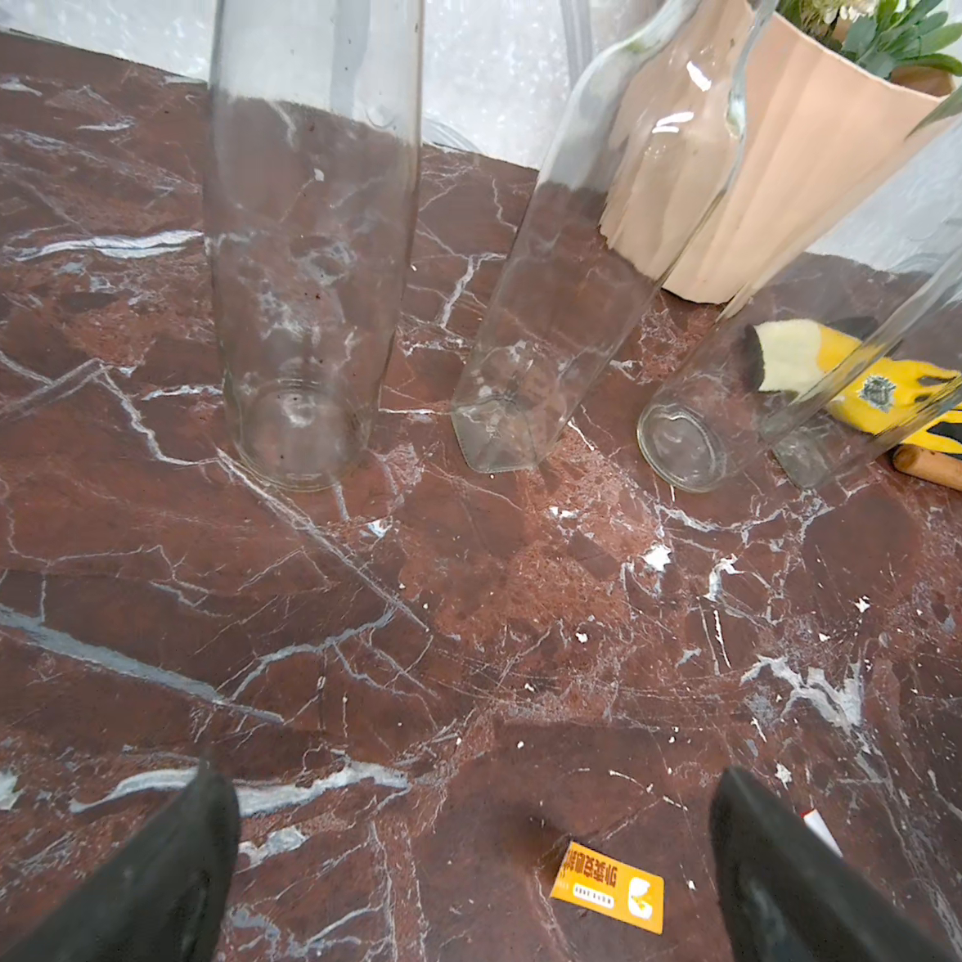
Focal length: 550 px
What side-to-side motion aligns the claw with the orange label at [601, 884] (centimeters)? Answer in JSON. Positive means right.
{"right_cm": 5.8}
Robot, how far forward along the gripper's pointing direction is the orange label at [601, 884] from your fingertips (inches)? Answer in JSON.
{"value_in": 3.2}
